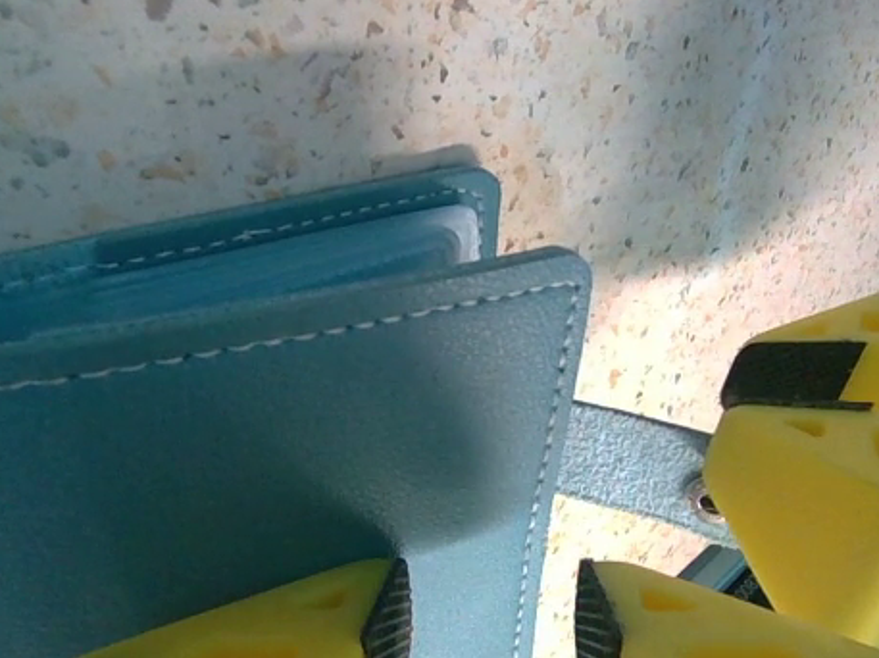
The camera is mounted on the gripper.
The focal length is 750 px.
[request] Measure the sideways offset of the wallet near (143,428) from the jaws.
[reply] Left by 1.3 in.
